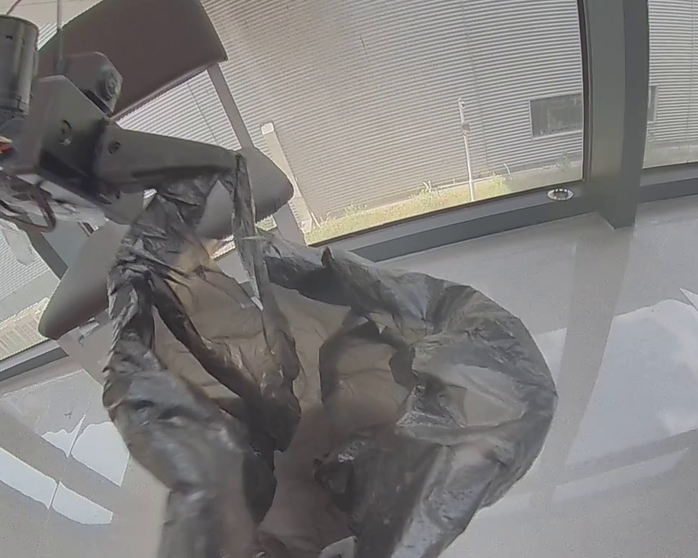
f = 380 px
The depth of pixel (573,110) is 87 centimetres.
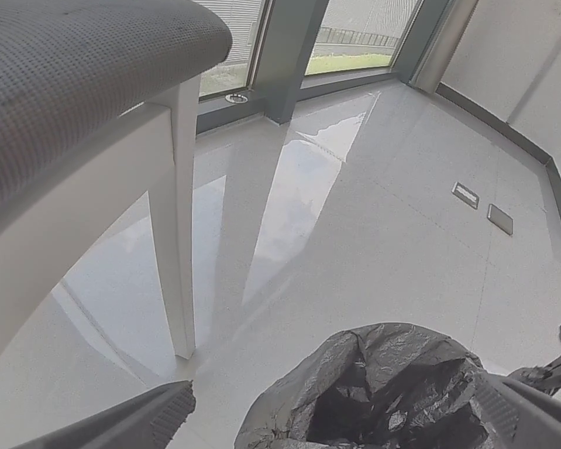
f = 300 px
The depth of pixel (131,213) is 60 centimetres.
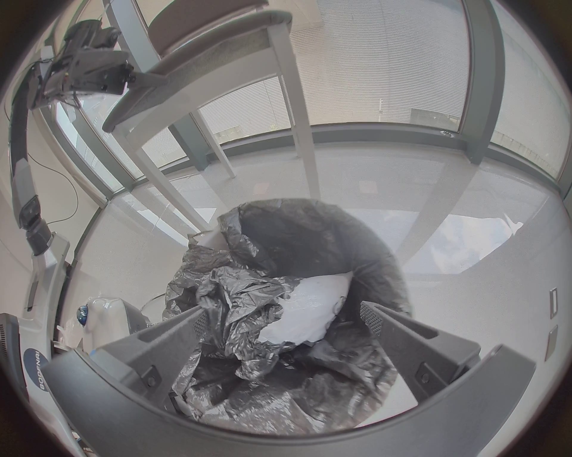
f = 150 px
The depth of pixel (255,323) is 12 centimetres.
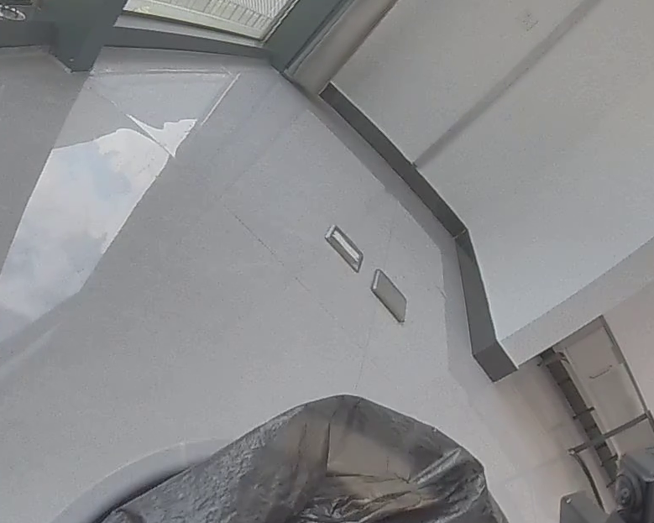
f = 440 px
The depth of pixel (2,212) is 41 centimetres.
